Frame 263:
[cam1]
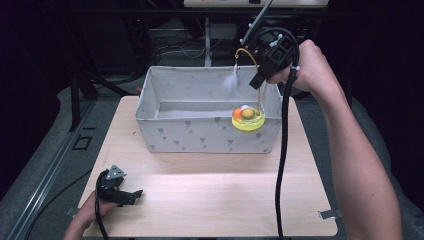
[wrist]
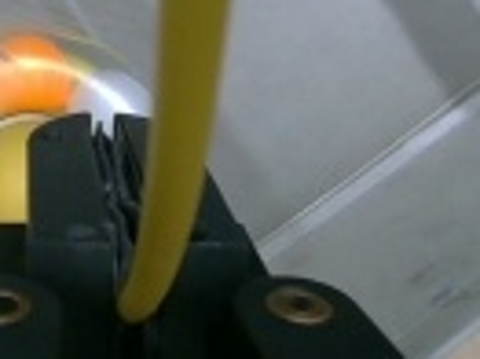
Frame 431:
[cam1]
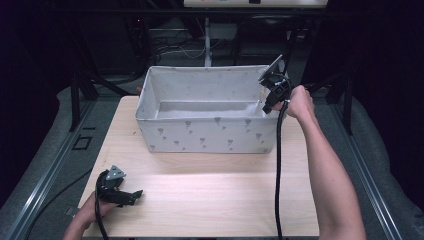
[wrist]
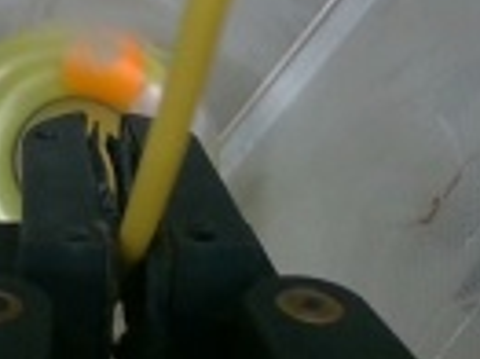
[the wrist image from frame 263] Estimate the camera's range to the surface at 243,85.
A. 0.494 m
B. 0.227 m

A. 0.494 m

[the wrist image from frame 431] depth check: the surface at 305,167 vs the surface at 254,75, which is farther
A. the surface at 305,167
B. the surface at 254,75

B. the surface at 254,75

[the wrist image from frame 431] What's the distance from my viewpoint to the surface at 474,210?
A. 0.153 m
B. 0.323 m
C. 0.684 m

A. 0.153 m

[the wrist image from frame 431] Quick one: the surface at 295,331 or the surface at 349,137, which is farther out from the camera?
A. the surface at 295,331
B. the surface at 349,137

B. the surface at 349,137

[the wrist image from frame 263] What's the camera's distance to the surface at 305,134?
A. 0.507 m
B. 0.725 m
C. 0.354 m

A. 0.507 m

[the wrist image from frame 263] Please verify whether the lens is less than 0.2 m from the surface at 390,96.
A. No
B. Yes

A. No

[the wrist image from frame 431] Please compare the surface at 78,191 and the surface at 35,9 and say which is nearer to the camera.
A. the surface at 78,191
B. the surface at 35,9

A. the surface at 78,191

